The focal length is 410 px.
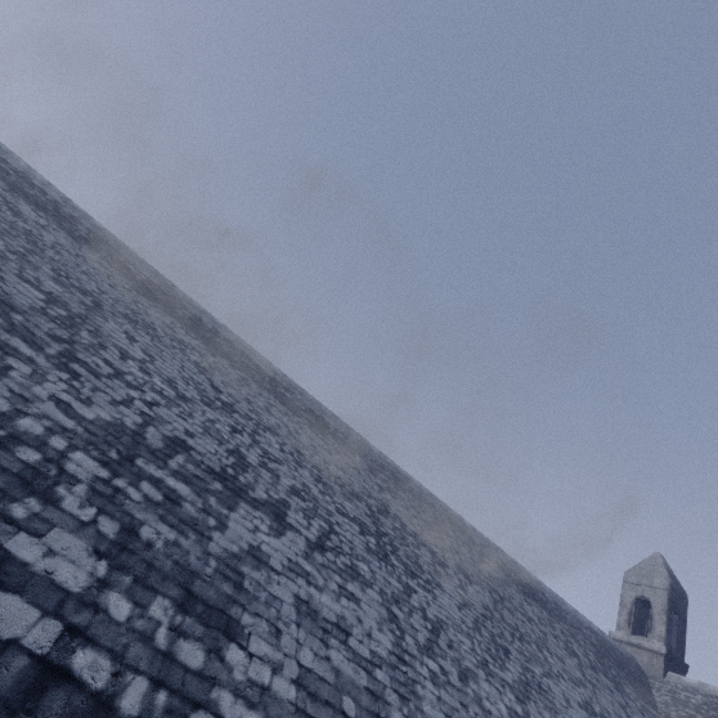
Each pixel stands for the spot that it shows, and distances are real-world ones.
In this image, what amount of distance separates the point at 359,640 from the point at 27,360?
6.10 meters

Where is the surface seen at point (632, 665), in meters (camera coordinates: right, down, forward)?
(8.89, 9.99, 14.19)

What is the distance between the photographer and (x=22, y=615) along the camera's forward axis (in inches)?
137

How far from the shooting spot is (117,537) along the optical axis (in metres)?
4.58

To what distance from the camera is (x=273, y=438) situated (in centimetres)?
886

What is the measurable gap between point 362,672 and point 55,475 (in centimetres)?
462

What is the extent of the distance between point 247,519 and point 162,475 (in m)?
1.44

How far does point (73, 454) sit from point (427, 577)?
720cm

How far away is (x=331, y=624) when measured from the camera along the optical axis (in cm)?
593

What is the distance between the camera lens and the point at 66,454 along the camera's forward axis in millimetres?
4894

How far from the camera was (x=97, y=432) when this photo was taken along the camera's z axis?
18.0 feet

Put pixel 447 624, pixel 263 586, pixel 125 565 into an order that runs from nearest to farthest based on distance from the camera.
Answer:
pixel 125 565
pixel 263 586
pixel 447 624

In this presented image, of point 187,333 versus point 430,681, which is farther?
point 187,333

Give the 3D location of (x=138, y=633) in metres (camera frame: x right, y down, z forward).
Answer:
(-2.14, 2.64, 4.04)

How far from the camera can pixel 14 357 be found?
17.9 feet

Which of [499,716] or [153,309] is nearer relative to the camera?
[499,716]

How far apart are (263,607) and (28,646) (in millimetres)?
2541

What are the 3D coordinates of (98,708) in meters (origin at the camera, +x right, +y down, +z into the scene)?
(-2.13, 2.84, 3.43)

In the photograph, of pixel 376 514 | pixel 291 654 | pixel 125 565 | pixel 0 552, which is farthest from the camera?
pixel 376 514

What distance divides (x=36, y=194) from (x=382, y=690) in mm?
12156

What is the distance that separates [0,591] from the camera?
350cm

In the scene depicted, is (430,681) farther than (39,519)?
Yes

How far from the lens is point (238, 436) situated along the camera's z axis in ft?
26.0
